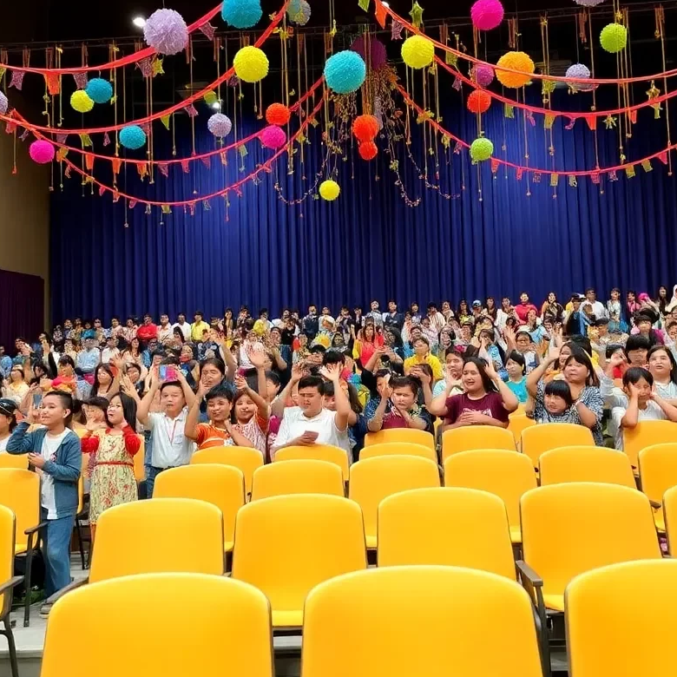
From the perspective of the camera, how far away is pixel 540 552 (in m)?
2.91

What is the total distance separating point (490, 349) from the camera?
9.09 meters

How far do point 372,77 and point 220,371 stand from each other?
8.56m

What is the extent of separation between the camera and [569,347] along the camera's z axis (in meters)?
4.89

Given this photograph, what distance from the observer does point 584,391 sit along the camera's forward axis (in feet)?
15.8

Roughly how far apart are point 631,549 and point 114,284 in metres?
16.2

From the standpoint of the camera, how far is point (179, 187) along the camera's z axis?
1724 centimetres

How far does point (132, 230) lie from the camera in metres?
17.5

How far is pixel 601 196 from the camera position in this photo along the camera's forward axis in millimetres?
16339

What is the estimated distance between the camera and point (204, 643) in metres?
1.85

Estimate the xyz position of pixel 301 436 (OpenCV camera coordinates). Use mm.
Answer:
(-232, 609, 4549)

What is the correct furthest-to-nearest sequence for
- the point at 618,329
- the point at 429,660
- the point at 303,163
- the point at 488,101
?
the point at 303,163 → the point at 618,329 → the point at 488,101 → the point at 429,660

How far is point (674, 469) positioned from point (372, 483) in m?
1.63

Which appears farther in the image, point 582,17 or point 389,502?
point 582,17

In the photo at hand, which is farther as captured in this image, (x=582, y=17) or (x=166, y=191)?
(x=166, y=191)

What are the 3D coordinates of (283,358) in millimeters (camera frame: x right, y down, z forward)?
(-744, 269, 9715)

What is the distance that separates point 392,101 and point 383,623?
13660 millimetres

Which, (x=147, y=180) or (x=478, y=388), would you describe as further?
(x=147, y=180)

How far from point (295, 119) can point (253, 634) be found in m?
14.7

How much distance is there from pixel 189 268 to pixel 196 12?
5.89 meters

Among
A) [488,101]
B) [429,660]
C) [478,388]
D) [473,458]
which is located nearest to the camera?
[429,660]

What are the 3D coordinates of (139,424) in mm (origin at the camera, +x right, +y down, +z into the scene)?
(-1466, 632, 5323)

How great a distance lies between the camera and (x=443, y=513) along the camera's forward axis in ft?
9.56
